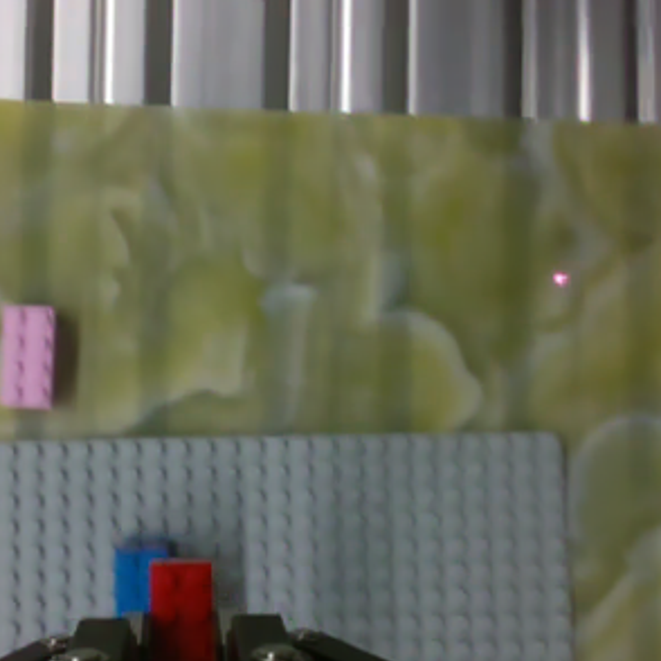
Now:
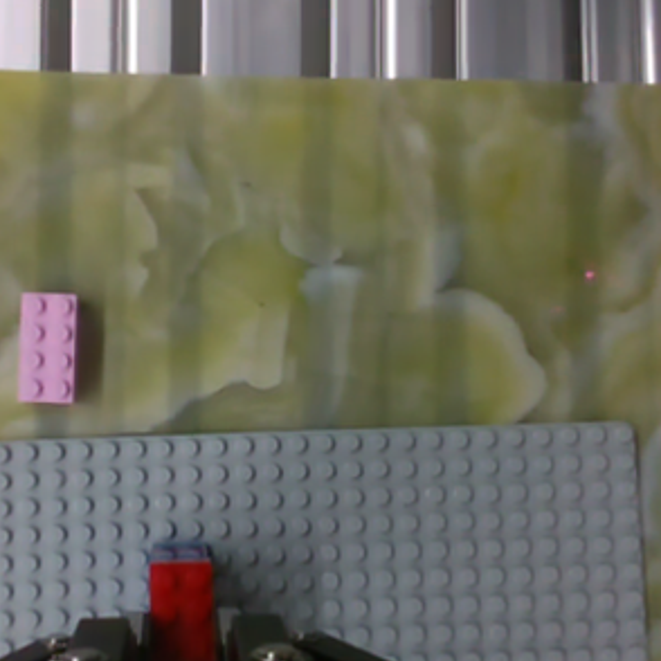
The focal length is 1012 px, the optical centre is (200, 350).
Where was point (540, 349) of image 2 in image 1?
[477, 364]
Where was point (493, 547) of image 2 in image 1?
[432, 545]
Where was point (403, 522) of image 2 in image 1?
[351, 521]
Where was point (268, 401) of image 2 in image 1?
[229, 407]
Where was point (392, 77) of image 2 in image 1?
[346, 111]
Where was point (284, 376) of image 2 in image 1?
[244, 385]
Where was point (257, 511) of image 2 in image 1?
[218, 509]
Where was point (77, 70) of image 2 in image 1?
[58, 100]
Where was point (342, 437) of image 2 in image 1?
[296, 442]
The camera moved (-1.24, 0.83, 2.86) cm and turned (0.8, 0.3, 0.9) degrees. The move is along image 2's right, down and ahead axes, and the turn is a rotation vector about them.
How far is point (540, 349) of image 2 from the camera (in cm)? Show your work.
Same point in image 1: (477, 364)
Lens distortion: small
Corrected for the turn = (477, 364) rotated by (-0.8, -0.3, -0.9) degrees = (472, 374)
Parallax in x = 472 - 540 = -68 px
Pixels from centre = 472 - 200 = 272 px
Depth = (focal length * move right - pixels from centre * move ahead) / parallax = (1012 * (-1.24) - 272 * 2.86) / (-68) = (-1254.88 - 777.92) / (-68) = -2032.8 / (-68) = 29.9 cm
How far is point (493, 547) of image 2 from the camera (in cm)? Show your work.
Same point in image 1: (432, 545)
Lens distortion: small
Corrected for the turn = (432, 545) rotated by (-0.8, -0.3, -0.9) degrees = (430, 556)
Parallax in x = 430 - 493 = -63 px
Pixels from centre = 430 - 200 = 230 px
Depth = (focal length * move right - pixels from centre * move ahead) / parallax = (1012 * (-1.24) - 230 * 2.86) / (-63) = (-1254.88 - 657.8) / (-63) = -1912.68 / (-63) = 30.4 cm
